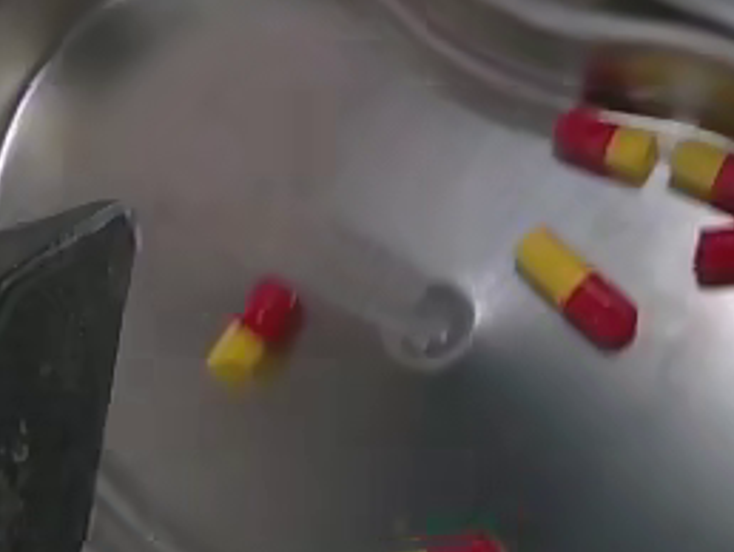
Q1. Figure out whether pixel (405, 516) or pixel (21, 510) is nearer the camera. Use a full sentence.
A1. Comparing pixel (21, 510) with pixel (405, 516), the nearer to the camera is pixel (21, 510).

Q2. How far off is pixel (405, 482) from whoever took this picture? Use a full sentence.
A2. The distance from the camera to pixel (405, 482) comes out to 17.8 centimeters.

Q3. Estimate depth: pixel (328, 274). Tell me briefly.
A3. Along the camera's viewing axis, pixel (328, 274) is 19.3 centimeters out.

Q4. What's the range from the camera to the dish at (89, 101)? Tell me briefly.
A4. The dish at (89, 101) is at a depth of 20.9 centimeters.

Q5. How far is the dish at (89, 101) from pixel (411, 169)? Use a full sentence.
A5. In the real scene, the dish at (89, 101) and pixel (411, 169) are separated by 6.3 centimeters, point to point.

